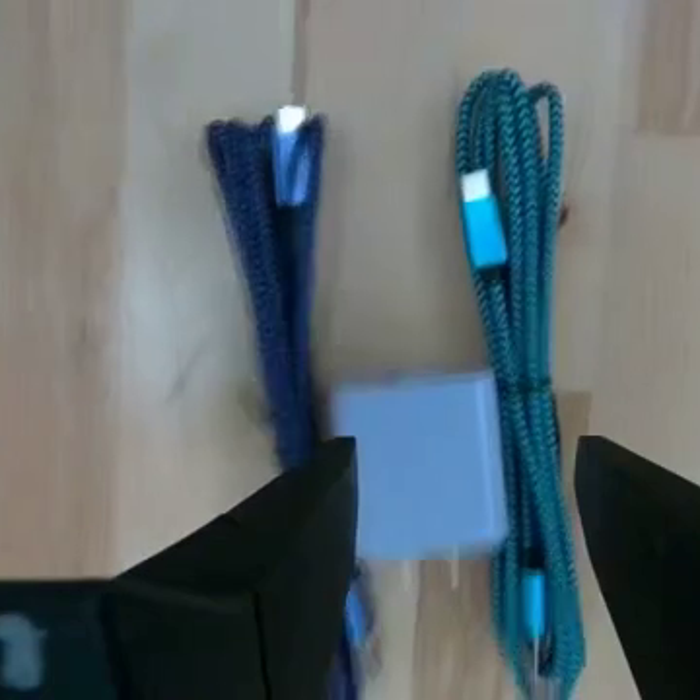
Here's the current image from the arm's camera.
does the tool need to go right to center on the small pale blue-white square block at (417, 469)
nope

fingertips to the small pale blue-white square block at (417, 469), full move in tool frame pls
left: 1.0 cm, down: 2.4 cm and forward: 4.1 cm

